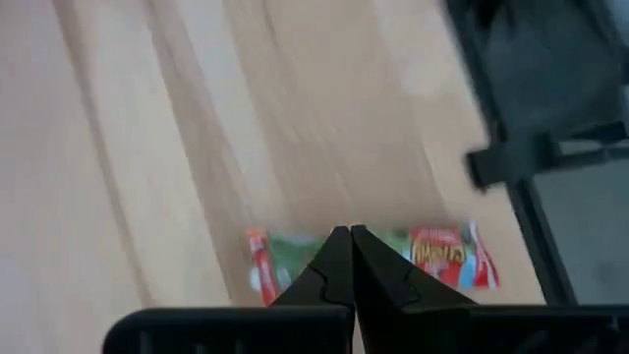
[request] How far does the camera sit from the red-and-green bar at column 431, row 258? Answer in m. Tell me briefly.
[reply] Maybe 0.173 metres.
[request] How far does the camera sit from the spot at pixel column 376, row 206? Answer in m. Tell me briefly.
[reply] Maybe 0.192 metres.
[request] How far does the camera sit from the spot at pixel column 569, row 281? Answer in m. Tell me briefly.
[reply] Maybe 0.200 metres.
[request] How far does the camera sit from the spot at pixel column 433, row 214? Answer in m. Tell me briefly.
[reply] Maybe 0.195 metres.
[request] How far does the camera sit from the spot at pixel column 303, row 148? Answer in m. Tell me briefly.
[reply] Maybe 0.192 metres.
